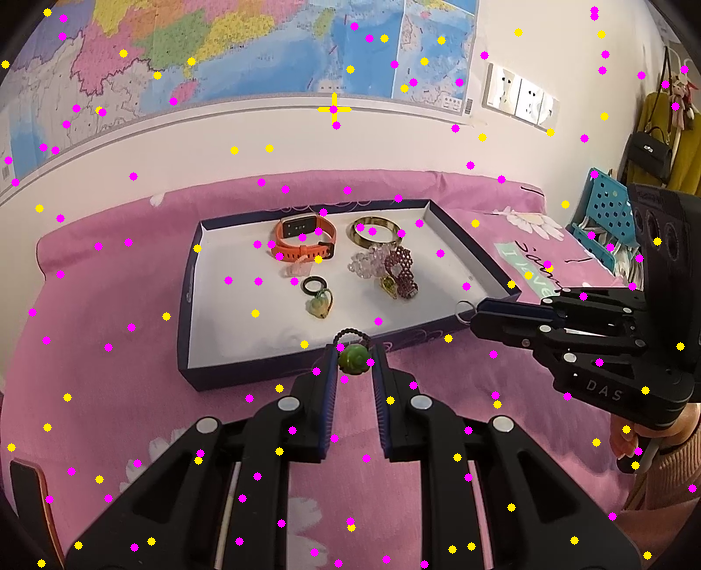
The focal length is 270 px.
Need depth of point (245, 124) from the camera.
11.0 inches
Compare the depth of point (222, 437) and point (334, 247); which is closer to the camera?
Point (222, 437)
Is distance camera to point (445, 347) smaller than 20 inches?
Yes
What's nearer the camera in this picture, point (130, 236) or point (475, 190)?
Point (130, 236)
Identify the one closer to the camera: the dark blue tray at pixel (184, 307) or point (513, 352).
The dark blue tray at pixel (184, 307)
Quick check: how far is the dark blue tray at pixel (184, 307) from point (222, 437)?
5.8 inches
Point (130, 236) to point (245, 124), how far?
8.6 inches
